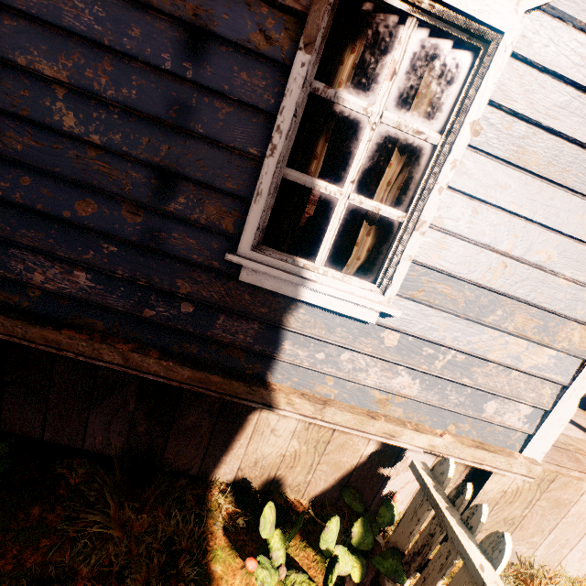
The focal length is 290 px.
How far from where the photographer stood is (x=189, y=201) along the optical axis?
1.57 metres

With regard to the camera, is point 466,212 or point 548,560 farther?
point 548,560

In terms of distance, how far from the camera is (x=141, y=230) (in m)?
1.60

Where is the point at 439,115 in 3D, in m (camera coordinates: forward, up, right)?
(1.64, 0.99, 0.82)

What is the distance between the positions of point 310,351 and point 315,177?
1.05 metres

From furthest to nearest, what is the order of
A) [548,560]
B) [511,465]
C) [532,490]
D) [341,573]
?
1. [548,560]
2. [532,490]
3. [511,465]
4. [341,573]

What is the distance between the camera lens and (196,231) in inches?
63.7

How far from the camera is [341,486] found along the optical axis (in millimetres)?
2334

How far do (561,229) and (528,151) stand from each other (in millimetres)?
494

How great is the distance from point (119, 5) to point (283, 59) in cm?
76

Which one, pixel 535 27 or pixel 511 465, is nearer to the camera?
pixel 535 27

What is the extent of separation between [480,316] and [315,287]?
1067mm

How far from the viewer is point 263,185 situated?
1514 millimetres

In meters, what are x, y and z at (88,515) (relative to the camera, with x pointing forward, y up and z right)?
(1.63, -1.24, -1.14)

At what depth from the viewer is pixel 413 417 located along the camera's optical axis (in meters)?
2.03

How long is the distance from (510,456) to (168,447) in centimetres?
246

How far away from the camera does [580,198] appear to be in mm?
1637

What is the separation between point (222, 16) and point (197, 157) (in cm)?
61

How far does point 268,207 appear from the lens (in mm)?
1622

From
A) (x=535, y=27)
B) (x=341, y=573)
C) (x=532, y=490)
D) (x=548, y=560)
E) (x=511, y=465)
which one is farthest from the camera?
(x=548, y=560)

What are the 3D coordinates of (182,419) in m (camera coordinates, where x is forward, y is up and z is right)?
(2.11, -0.91, -0.79)

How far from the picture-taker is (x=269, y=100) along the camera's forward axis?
143 centimetres
